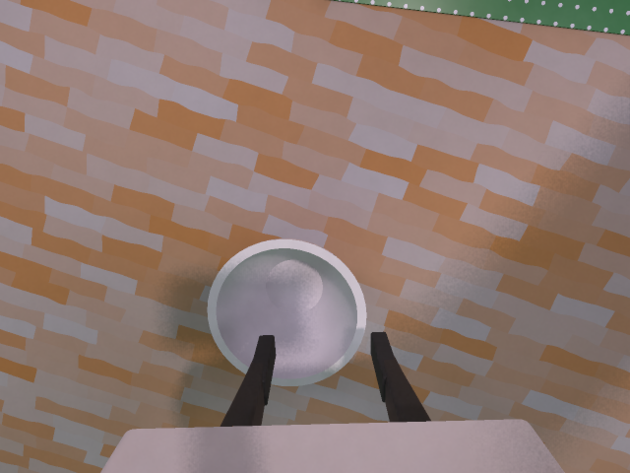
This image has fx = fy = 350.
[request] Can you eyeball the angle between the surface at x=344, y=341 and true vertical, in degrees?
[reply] 15°
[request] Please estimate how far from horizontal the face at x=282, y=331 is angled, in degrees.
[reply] 60°
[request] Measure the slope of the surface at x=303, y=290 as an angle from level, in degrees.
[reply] 0°
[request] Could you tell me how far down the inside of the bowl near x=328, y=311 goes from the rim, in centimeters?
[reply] 4 centimeters
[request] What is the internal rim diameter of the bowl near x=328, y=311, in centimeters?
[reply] 8 centimeters
